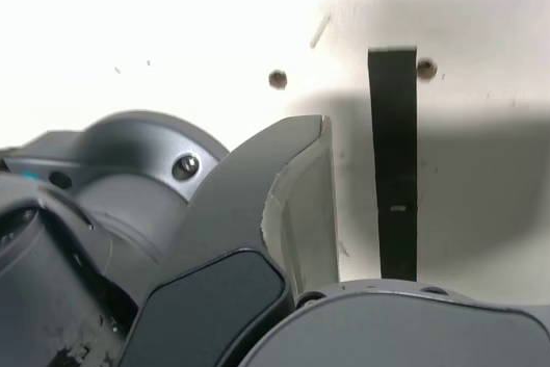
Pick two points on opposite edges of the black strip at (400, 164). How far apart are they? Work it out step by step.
True span ≈ 1.9 cm
Endpoints: (375, 164), (416, 164)
Span in the image = 416 - 375 = 41 px
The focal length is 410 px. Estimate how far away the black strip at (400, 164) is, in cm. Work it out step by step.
Distance from the camera = focal length · true span / span in the image = 410 · 1.9 / 41 = 19.0 cm
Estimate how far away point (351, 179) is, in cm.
20.1
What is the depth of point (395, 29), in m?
0.163
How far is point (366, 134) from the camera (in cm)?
18.8
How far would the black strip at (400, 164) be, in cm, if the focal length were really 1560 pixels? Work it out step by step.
Distance from the camera = focal length · true span / span in the image = 1560 · 1.9 / 41 = 72.3 cm
